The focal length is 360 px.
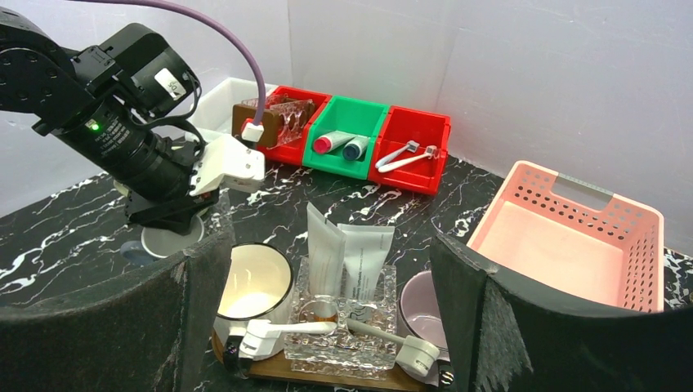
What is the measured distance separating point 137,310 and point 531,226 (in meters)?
0.614

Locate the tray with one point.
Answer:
[328,369]

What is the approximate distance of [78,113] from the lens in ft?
0.910

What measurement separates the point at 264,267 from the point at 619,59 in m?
0.571

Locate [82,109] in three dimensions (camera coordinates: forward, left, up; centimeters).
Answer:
(27.8, 21.0, 7.1)

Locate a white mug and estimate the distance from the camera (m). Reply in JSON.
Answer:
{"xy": [249, 286], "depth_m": 0.337}

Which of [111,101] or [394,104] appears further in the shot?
[394,104]

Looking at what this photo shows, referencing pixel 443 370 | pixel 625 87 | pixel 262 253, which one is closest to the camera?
pixel 443 370

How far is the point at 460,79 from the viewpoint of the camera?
0.663 meters

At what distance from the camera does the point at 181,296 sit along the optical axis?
10.4 cm

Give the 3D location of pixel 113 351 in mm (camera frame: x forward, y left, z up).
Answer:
(73, 49, -32)

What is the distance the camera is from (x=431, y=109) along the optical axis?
0.728m

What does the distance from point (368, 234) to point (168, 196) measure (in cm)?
21.0

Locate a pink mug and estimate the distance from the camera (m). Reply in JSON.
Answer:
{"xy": [421, 306], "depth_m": 0.397}

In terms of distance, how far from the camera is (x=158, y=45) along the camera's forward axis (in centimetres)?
31.0

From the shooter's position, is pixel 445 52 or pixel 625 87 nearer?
pixel 625 87

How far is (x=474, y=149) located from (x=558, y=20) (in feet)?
0.845

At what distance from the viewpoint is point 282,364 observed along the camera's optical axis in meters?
0.370

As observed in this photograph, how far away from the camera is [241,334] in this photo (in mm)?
312

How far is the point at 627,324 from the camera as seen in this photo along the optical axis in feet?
0.151
